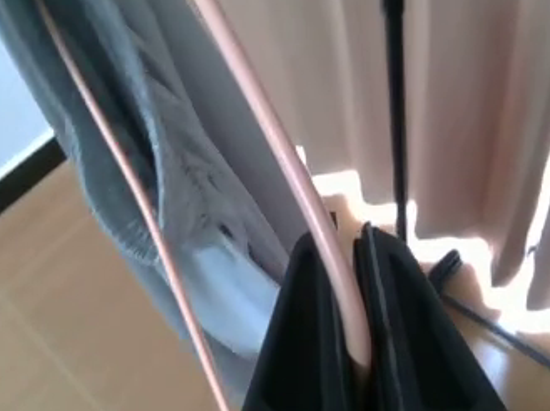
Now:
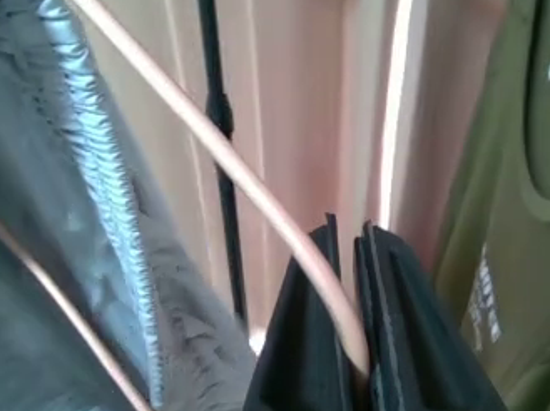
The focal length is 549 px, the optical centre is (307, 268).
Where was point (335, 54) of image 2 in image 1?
out of view
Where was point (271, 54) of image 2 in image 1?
out of view
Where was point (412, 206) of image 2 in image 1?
out of view
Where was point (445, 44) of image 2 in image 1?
out of view
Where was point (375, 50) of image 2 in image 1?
out of view
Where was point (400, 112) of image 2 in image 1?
out of view
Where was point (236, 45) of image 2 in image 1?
out of view
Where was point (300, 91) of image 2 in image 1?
out of view
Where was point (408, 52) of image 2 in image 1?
out of view
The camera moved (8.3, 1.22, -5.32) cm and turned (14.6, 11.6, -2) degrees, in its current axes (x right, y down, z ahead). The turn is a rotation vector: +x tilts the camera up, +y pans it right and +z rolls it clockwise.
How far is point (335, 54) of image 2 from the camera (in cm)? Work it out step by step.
Match in image 1: out of view, so can't triangulate
Depth ≈ 69.1 cm
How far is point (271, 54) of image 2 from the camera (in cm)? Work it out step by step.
Match in image 1: out of view, so can't triangulate
Depth ≈ 76.6 cm
